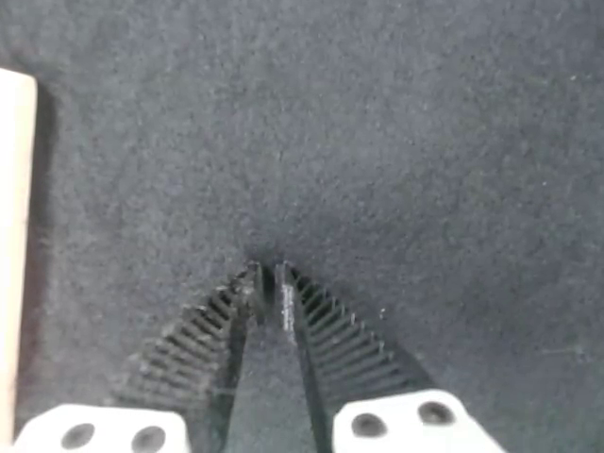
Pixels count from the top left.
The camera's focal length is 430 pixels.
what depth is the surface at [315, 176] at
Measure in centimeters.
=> 12 cm from the camera.
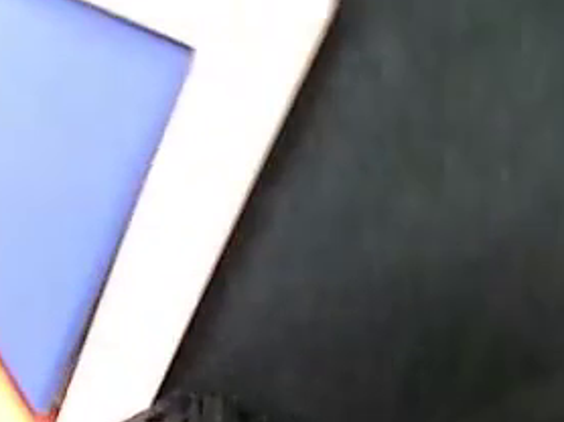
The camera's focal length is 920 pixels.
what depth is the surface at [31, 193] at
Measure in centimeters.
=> 12 cm from the camera.
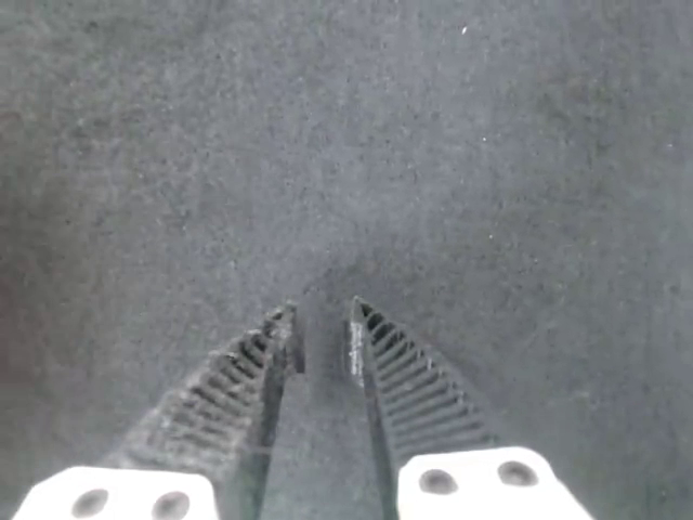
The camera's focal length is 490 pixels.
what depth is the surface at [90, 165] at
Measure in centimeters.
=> 14 cm from the camera.
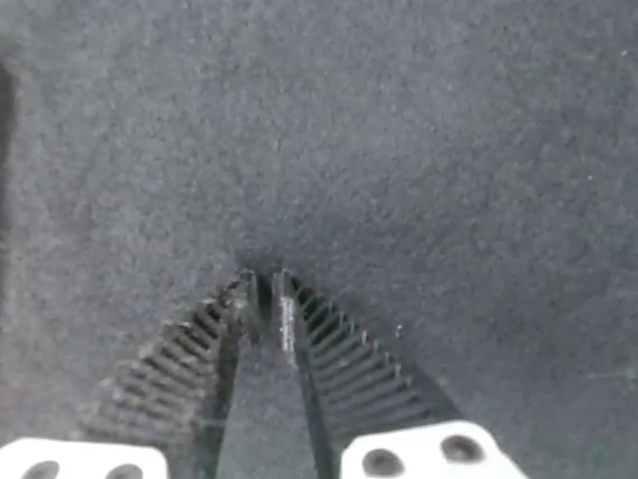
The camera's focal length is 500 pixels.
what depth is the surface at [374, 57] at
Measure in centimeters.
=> 11 cm from the camera.
